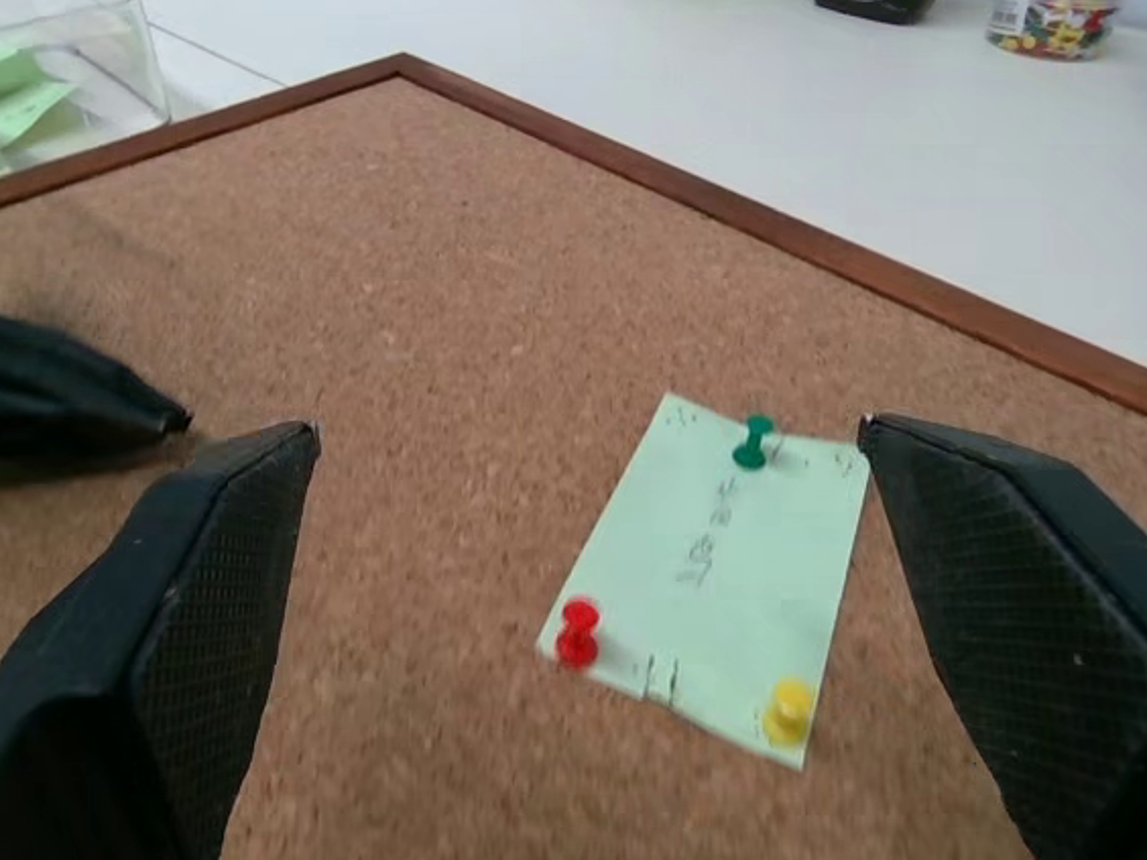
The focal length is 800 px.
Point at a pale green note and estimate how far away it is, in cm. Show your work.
Position in the image: (712, 564)
Edge pixels: (605, 509), (835, 613)
Size in pixels = √((835 − 605)² + (613 − 509)²) = 252 px
Real size ≈ 5.0 cm
Depth = focal length × real size ÷ size in pixels = 800 × 5.0 ÷ 252 = 15.9 cm
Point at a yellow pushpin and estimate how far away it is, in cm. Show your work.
Position in the image: (786, 718)
Edge pixels: (780, 744), (796, 679)
Size in pixels = √((796 − 780)² + (744 − 679)²) = 67 px
Real size ≈ 1.2 cm
Depth = focal length × real size ÷ size in pixels = 800 × 1.2 ÷ 67 = 14.3 cm
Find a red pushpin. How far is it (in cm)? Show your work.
Position in the image: (576, 647)
Edge pixels: (575, 668), (579, 599)
Size in pixels = √((579 − 575)² + (668 − 599)²) = 69 px
Real size ≈ 1.3 cm
Depth = focal length × real size ÷ size in pixels = 800 × 1.3 ÷ 69 = 15.1 cm
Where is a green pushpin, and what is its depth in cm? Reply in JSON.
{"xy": [749, 454], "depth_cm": 18.6}
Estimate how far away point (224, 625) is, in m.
0.071
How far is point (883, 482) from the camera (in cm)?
10.0
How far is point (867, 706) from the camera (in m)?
0.143
